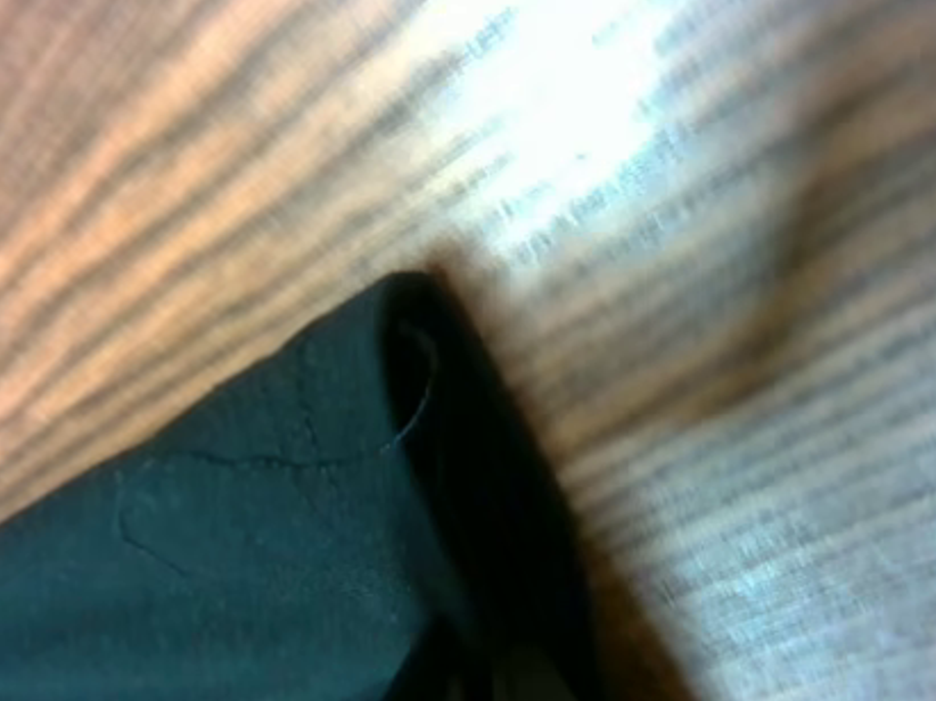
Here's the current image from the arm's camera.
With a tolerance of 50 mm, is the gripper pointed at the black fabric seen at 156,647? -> no
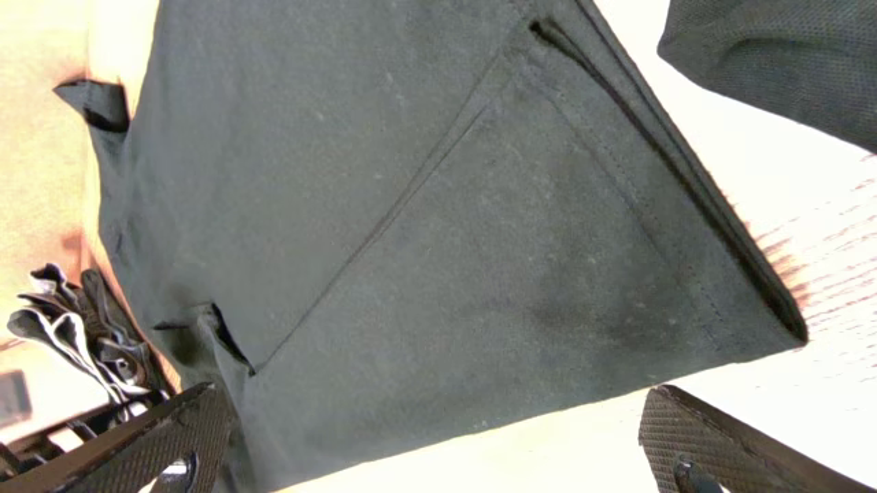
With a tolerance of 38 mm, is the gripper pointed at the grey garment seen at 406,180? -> yes
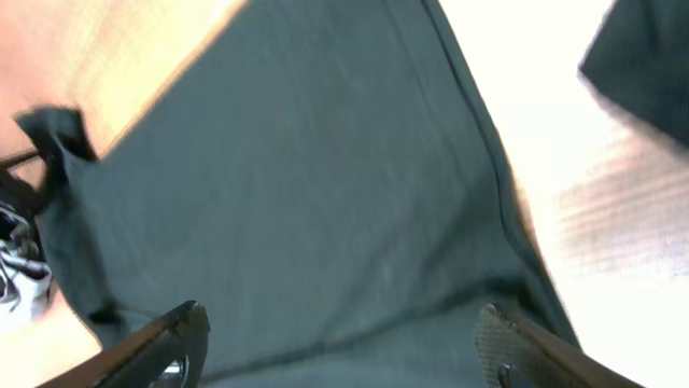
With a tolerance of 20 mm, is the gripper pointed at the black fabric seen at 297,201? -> no
